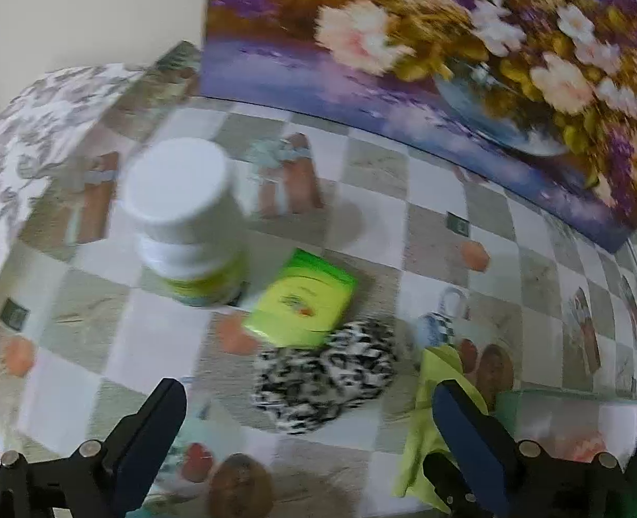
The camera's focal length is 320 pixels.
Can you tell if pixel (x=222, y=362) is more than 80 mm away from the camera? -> yes
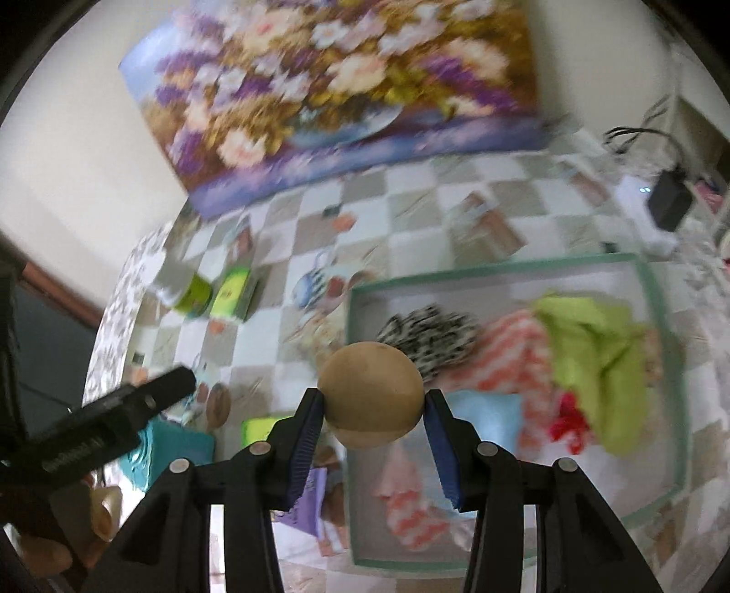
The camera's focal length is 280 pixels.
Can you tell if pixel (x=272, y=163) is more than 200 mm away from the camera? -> yes
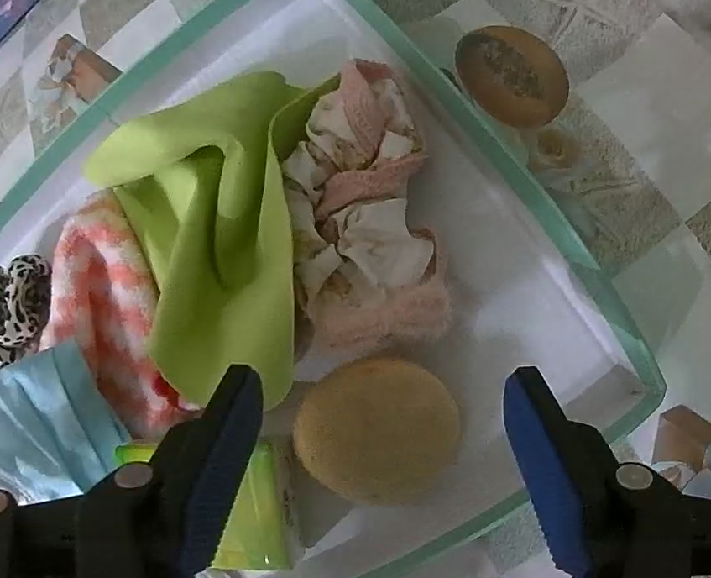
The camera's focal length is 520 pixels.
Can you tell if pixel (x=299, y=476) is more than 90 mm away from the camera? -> yes
